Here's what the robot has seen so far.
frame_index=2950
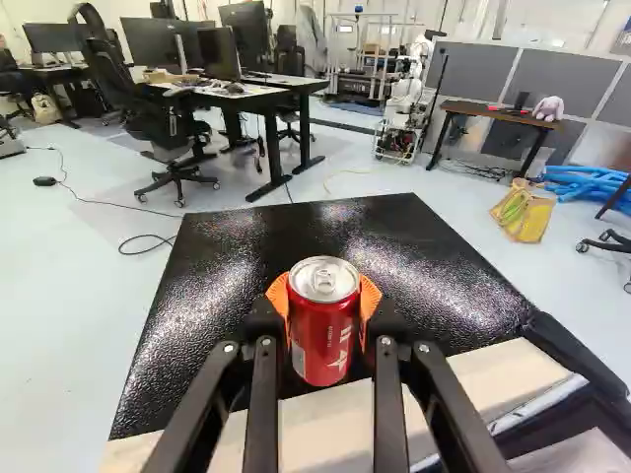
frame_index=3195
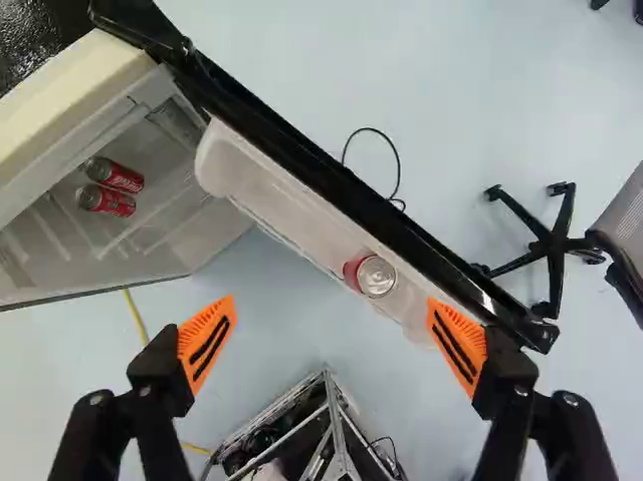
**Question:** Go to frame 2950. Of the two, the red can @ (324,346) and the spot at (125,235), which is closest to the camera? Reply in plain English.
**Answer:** That would be the red can @ (324,346).

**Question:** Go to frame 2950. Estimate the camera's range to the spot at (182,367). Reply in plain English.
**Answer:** Approximately 0.23 m.

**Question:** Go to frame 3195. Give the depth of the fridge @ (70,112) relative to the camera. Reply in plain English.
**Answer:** I'd estimate 0.21 m.

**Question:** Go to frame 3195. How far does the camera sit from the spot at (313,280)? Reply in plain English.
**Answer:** The depth is 1.02 m.

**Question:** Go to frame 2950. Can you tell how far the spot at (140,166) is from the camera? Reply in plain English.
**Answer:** That's 2.44 m.

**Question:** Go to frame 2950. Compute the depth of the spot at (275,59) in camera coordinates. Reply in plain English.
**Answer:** That's 2.23 m.

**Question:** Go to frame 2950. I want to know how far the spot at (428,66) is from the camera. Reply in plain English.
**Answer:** 2.48 m or so.

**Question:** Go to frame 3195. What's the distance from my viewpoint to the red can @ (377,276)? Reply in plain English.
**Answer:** Its depth is about 0.30 m.

